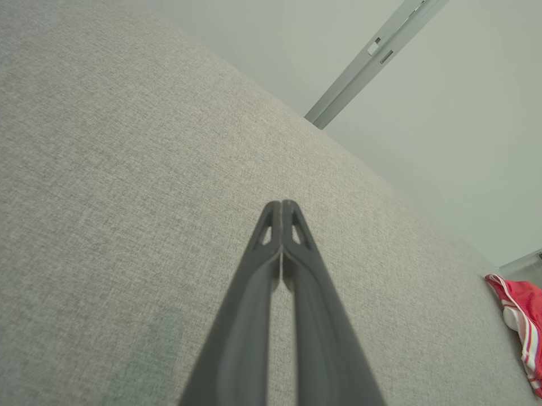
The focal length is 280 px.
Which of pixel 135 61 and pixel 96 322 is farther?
pixel 135 61

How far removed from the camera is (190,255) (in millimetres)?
173

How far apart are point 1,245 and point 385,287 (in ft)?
0.93

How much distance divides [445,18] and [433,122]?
248 mm

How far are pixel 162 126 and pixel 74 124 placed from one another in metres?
0.06

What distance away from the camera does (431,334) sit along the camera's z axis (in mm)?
272

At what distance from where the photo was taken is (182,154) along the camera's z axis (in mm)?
214

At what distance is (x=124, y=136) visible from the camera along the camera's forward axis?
19.3 cm

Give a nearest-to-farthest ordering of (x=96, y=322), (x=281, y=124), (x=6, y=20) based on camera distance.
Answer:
(x=96, y=322) < (x=6, y=20) < (x=281, y=124)

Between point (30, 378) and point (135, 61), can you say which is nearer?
point (30, 378)

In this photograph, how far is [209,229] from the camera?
0.625 feet

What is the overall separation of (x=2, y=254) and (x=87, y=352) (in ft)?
0.20

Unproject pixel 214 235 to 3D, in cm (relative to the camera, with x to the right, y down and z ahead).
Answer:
(-3.8, 2.2, 19.1)

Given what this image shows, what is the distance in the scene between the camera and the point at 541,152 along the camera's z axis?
28.96 inches

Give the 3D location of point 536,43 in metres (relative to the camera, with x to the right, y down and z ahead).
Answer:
(0.598, -0.358, 0.566)

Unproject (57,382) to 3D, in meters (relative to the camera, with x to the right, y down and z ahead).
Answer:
(-0.089, 0.075, 0.114)

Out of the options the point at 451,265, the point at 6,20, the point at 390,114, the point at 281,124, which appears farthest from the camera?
the point at 390,114

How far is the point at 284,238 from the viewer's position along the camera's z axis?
0.08m

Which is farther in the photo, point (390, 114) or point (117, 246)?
point (390, 114)

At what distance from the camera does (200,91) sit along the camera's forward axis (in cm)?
27.9

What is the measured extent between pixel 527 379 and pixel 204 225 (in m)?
0.48

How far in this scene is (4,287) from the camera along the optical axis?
0.386ft

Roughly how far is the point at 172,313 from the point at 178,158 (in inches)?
4.44
